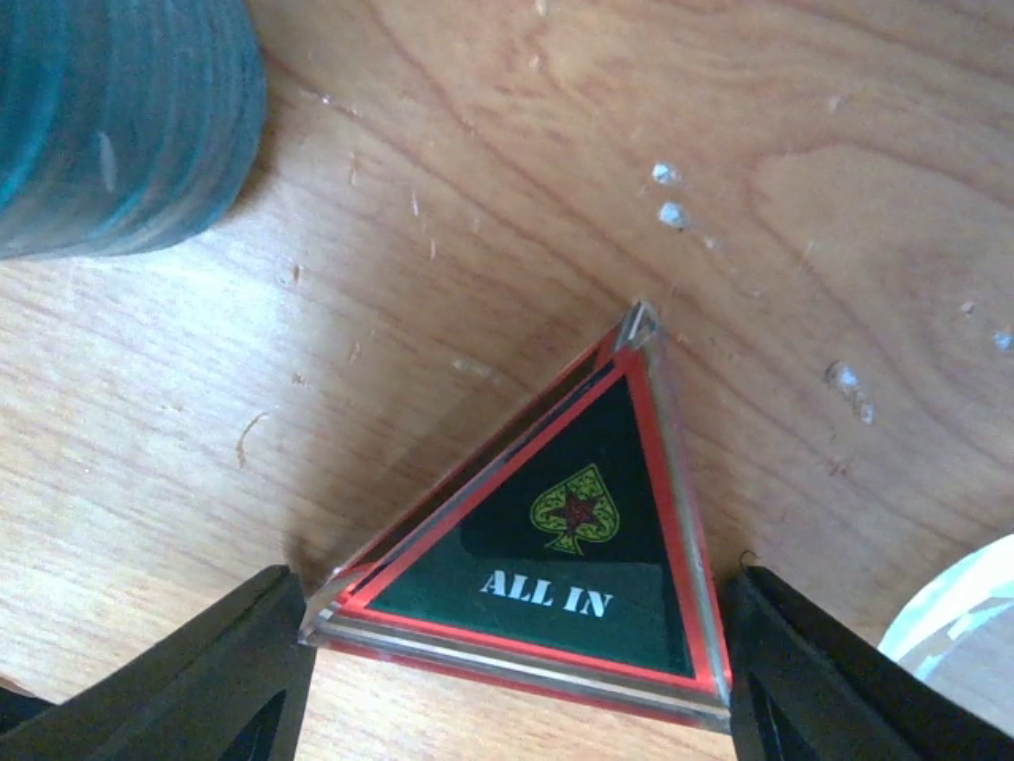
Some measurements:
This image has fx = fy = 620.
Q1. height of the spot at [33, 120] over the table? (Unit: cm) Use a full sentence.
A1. The spot at [33, 120] is 3.5 cm above the table.

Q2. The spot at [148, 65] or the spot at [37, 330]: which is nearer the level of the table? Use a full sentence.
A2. The one that's lower is the spot at [37, 330].

